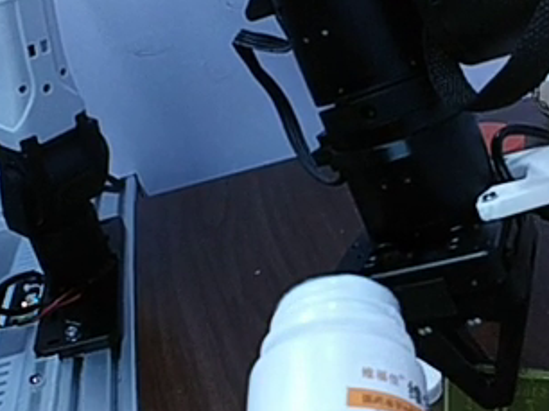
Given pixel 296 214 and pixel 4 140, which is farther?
pixel 296 214

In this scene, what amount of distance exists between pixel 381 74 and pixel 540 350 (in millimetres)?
228

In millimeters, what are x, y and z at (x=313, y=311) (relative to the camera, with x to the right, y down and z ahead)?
(7, 18, 105)

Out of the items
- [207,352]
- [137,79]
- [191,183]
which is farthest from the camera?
[191,183]

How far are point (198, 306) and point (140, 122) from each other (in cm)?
30.0

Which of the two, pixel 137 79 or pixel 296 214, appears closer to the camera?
pixel 296 214

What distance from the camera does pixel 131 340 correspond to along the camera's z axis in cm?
43.5

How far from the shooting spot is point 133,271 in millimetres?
522

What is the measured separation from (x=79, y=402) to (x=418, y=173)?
290 mm

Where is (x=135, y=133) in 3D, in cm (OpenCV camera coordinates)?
(-16.1, -8.2, 69.0)

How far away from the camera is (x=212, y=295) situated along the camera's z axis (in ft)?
1.53

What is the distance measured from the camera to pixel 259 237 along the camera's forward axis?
53.2cm

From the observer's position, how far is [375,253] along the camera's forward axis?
8.74 inches

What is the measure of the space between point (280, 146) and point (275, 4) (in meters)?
0.51

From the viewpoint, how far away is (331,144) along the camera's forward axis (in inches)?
8.86

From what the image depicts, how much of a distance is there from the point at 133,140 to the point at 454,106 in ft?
1.77

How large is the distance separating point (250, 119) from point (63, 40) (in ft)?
0.77

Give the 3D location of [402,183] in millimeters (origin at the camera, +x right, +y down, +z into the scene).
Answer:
(46, -8, 213)

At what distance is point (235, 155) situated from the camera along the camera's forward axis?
0.72 m

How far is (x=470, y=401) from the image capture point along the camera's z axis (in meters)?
0.25

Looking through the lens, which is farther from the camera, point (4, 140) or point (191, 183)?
point (191, 183)

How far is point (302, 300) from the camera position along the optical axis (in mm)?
109

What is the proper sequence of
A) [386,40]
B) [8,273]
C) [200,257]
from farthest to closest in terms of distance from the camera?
[8,273]
[200,257]
[386,40]
